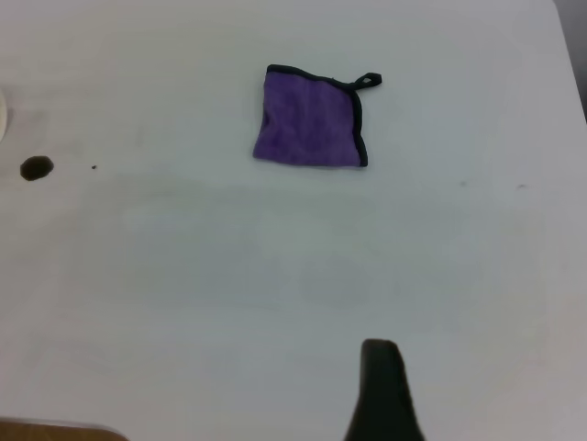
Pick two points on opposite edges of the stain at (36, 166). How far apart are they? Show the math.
Actual size ≈ 3.1 cm
Opposite edges: (20, 172), (51, 162)
Size in pixels = √((51 − 20)² + (172 − 162)²) = 33 px
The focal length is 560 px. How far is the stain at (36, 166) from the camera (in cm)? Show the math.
Depth = focal length × actual size ÷ size in pixels = 560 × 3.1 ÷ 33 = 52.6 cm
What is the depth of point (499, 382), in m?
0.469
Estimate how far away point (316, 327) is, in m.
0.486
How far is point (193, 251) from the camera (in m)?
0.518
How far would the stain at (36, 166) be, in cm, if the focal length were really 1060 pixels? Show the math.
Depth = focal length × actual size ÷ size in pixels = 1060 × 3.1 ÷ 33 = 99.6 cm
